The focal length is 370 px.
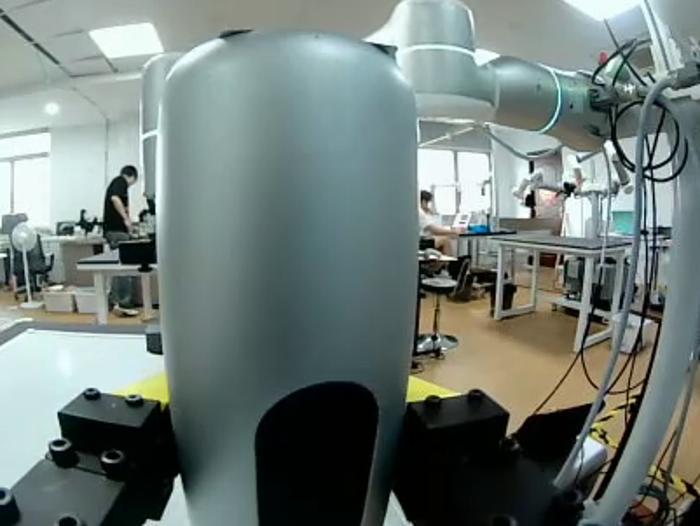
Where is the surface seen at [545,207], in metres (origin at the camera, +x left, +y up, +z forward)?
(-3.236, 0.837, 5.403)

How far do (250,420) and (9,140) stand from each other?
6685mm

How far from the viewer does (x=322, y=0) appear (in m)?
2.305

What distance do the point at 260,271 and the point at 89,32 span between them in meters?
3.448

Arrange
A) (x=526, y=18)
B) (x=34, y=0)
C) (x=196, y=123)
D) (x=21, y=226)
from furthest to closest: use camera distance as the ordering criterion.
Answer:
1. (x=21, y=226)
2. (x=526, y=18)
3. (x=34, y=0)
4. (x=196, y=123)

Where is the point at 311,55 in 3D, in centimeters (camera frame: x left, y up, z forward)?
(0.6, 3.9, 6.2)

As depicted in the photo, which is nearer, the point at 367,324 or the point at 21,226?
the point at 367,324

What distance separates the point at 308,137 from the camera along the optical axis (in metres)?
0.062

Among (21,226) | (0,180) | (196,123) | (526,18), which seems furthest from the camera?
(0,180)

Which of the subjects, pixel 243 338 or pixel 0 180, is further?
pixel 0 180

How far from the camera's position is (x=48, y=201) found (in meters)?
4.055

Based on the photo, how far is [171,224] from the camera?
6.8 centimetres

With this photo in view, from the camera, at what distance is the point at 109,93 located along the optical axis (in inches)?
132.97

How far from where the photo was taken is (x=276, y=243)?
64 mm

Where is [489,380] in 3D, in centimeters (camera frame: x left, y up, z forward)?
(-86.6, -71.0, 206.2)

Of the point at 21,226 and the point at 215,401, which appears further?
the point at 21,226

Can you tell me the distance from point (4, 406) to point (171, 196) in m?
0.484

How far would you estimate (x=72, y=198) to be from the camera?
4.173 m

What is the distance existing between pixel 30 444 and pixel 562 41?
421.3cm

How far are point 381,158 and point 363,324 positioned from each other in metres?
0.032

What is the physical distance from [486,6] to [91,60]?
12.128 feet

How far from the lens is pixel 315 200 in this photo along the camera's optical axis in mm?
64

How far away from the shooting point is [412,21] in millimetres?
430
